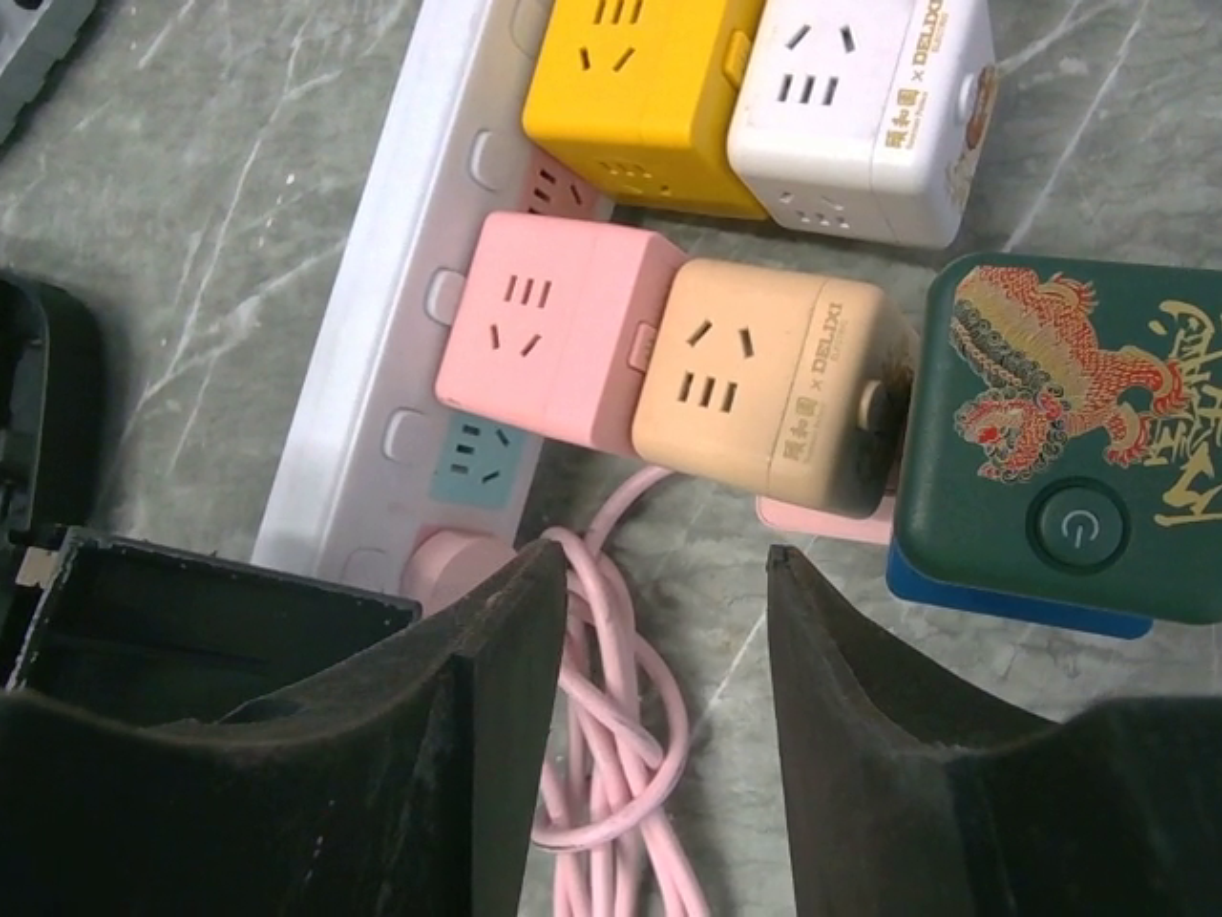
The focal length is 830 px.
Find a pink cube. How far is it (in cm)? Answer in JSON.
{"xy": [548, 329], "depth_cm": 22.3}
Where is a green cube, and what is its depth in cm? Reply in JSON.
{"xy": [1093, 442], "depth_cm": 13.2}
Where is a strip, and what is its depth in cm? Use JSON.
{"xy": [371, 362], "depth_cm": 22.5}
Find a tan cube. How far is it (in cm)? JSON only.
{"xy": [758, 381], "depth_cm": 20.5}
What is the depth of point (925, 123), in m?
0.202
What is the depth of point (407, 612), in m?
0.218
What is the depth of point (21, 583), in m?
0.200
